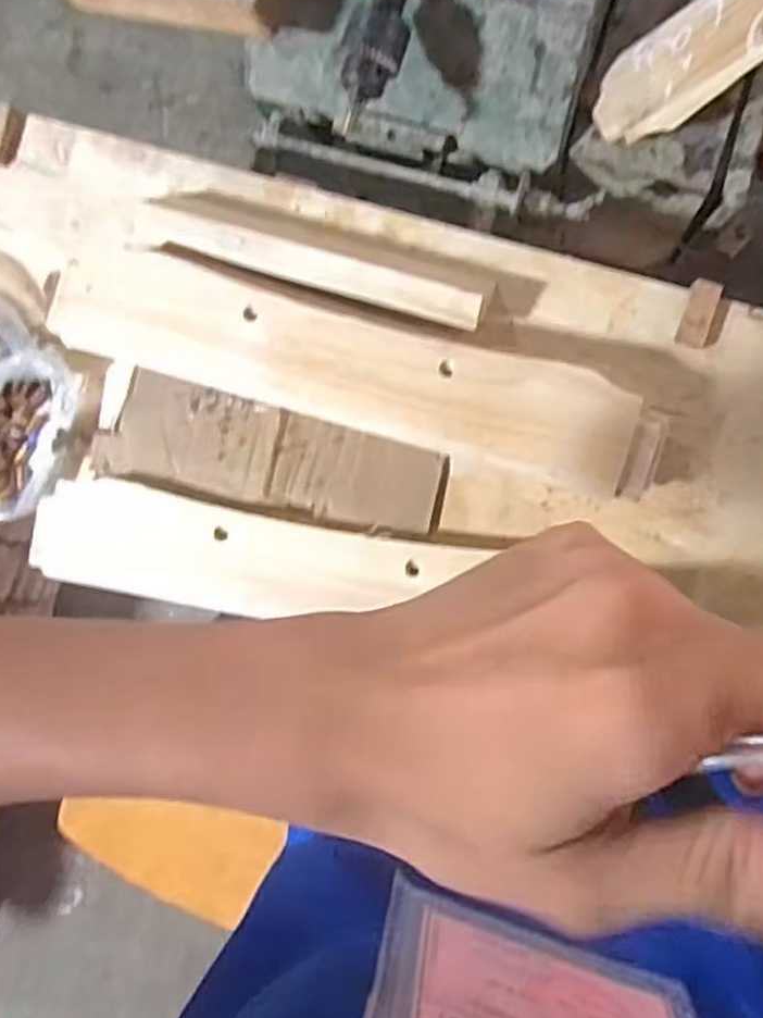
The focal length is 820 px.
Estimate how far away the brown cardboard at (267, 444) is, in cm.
67.7
